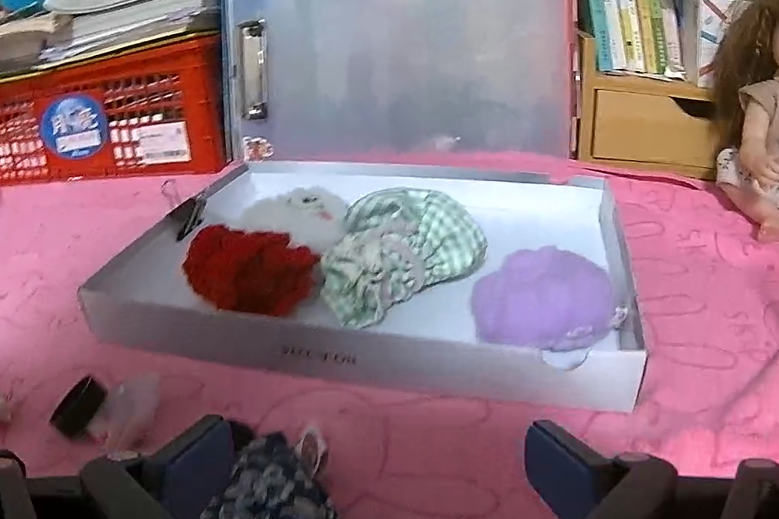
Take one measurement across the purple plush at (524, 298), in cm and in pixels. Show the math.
Physical size: about 7.2 cm
Edge pixels: (471, 298), (613, 298)
Size in the image = 613 - 471 = 142 px
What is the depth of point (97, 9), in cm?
50.3
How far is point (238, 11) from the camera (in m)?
0.51
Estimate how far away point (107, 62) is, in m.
0.53
